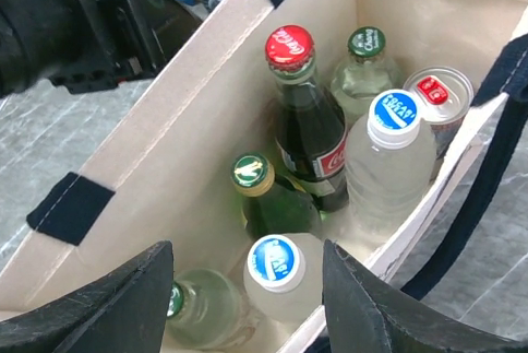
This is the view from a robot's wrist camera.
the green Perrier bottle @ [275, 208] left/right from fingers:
0.016 m to the right.
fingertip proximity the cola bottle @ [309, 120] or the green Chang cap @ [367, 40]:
The cola bottle.
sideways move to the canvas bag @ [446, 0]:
0.128 m to the right.
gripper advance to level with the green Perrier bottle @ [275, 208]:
0.122 m.
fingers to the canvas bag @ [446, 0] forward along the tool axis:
0.204 m.
